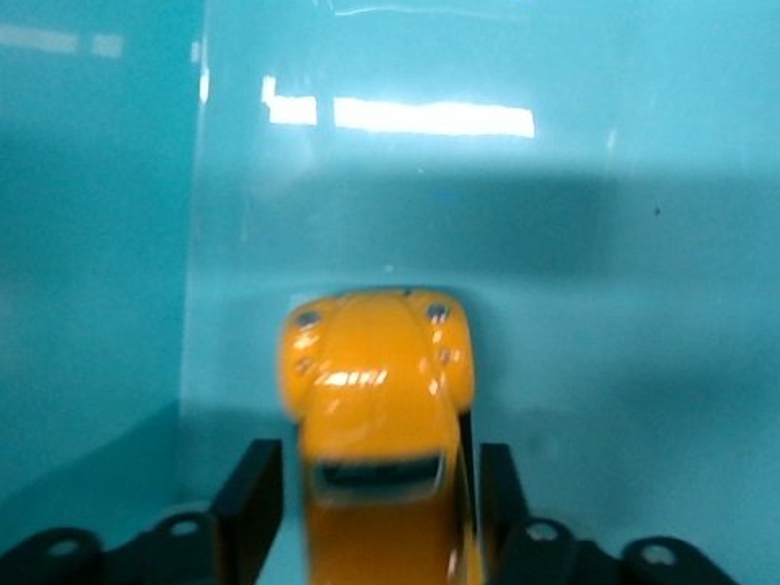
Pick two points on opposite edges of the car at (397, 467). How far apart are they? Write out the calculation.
Real span ≈ 3.8 cm
Edges: (302, 471), (471, 464)
Span in pixels = √((471 − 302)² + (471 − 464)²) = 169 px
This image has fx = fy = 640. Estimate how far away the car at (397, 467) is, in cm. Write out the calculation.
Distance = focal length × real span / span in pixels = 640 × 3.8 / 169 = 14.4 cm
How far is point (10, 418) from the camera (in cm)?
13.0
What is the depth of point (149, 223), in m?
0.168
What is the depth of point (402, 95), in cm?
17.9
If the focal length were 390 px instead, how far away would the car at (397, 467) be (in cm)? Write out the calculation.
Distance = focal length × real span / span in pixels = 390 × 3.8 / 169 = 8.8 cm
